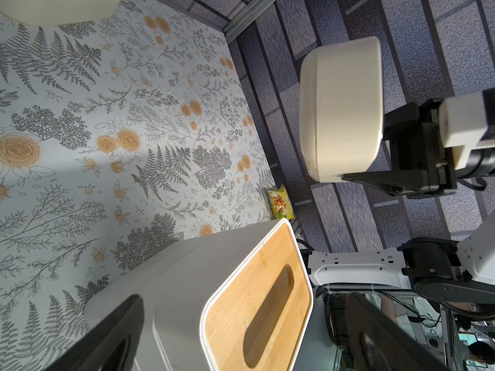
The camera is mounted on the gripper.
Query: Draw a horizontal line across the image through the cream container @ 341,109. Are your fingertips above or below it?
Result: below
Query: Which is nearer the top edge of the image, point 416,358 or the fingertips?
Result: the fingertips
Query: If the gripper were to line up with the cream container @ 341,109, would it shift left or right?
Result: right
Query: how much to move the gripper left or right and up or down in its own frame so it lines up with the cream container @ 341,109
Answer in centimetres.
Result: 9.0 to the right, 5.9 up
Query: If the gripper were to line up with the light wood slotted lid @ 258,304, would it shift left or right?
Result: right
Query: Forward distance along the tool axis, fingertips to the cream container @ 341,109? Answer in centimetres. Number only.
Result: 13.7
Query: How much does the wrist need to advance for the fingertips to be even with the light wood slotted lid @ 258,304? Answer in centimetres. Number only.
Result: 6.4
